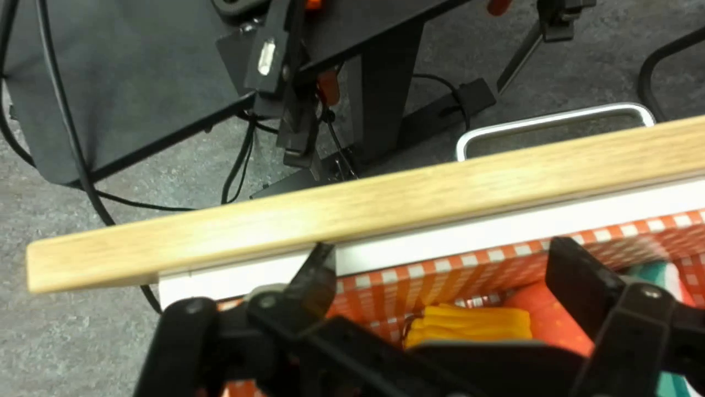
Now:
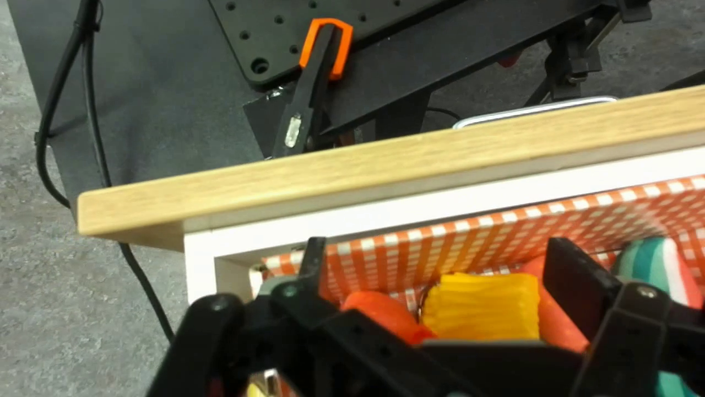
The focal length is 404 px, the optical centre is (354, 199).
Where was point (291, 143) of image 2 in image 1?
[264, 70]
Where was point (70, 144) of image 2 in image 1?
[27, 84]
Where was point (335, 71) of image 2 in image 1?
[312, 0]
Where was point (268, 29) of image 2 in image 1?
out of view
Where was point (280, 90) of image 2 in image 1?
[254, 23]
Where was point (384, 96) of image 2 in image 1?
[367, 28]
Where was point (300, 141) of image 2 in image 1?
[275, 69]
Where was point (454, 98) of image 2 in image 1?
[443, 65]
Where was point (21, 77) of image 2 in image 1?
out of view
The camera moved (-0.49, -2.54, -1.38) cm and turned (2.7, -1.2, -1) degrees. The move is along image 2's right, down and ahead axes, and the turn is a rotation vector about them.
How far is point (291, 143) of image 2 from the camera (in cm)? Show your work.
Same point in image 1: (264, 70)
Lens distortion: small
Without the rotation = (264, 70) rotated by (-2.7, 1.2, 1) degrees = (276, 90)
Disparity in y = 90 - 143 = -53 px
Pixels from centre = 90 - 199 = -109 px
Depth = (focal length × move down - pixels from centre × move ahead) / disparity = (404 × (-2.54) - (-109) × (-1.38)) / (-53) = (-1026.16 - 150.42) / (-53) = -1176.58 / (-53) = 22.2 cm
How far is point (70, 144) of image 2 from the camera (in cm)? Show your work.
Same point in image 1: (27, 84)
Lens distortion: small
Without the rotation = (27, 84) rotated by (-2.7, 1.2, 1) degrees = (46, 101)
Disparity in y = 101 - 144 = -43 px
Pixels from centre = 101 - 199 = -98 px
Depth = (focal length × move down - pixels from centre × move ahead) / disparity = (404 × (-2.54) - (-98) × (-1.38)) / (-43) = (-1026.16 - 135.24) / (-43) = -1161.4 / (-43) = 27.0 cm
